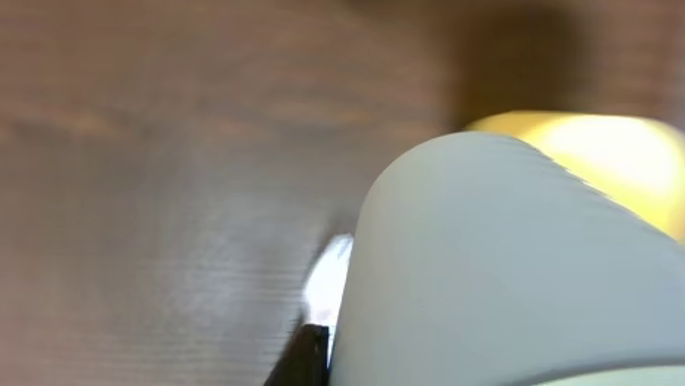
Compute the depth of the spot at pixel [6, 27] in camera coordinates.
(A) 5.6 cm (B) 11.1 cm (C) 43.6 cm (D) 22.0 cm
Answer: D
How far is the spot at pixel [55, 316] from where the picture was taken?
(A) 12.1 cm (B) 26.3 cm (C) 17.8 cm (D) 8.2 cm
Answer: B
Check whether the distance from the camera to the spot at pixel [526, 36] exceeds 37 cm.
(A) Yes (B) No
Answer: B
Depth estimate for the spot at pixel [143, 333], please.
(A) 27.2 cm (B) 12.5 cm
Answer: A
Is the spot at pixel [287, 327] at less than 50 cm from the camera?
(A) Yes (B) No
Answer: A
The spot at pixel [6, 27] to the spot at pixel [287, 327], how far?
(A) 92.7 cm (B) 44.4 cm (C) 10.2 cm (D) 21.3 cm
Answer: D
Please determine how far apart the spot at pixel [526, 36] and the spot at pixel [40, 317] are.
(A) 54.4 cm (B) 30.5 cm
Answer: B
